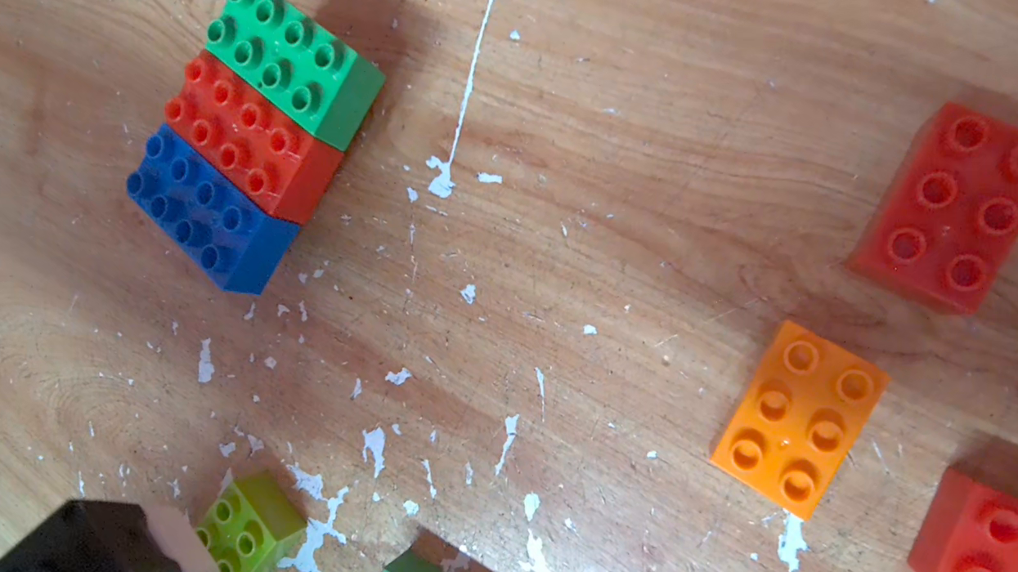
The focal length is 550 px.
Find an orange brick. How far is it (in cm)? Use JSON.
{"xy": [817, 389], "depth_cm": 16.4}
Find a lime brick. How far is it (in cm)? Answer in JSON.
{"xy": [249, 532], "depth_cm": 22.5}
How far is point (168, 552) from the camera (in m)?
0.173
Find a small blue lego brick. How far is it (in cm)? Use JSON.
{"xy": [212, 219], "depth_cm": 21.1}
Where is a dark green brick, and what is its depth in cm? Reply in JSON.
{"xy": [320, 82], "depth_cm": 19.8}
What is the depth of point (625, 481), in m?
0.200
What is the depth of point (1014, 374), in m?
0.166
